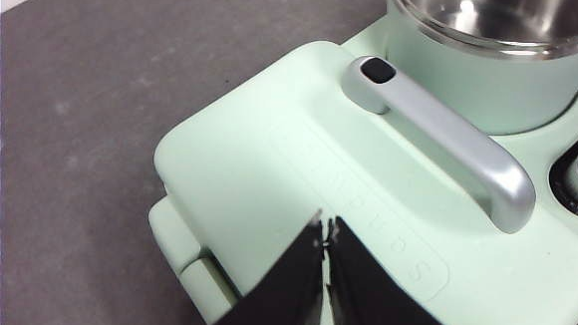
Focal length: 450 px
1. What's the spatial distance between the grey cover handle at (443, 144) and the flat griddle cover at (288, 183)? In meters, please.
Approx. 0.099 m
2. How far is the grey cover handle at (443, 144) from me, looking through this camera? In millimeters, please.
Approx. 255 mm
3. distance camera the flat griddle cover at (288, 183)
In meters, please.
Approx. 0.287 m
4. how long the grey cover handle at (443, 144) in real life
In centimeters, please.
Approx. 13.8 cm
